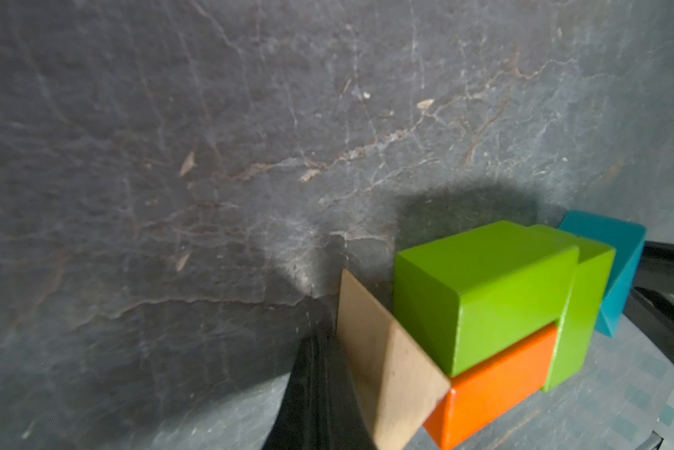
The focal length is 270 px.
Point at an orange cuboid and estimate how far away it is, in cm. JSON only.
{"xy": [501, 381], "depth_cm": 9.6}
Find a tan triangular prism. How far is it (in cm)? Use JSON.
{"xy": [400, 383], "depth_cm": 7.6}
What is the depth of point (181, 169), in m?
0.067
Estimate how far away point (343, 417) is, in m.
0.061
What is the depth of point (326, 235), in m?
0.088
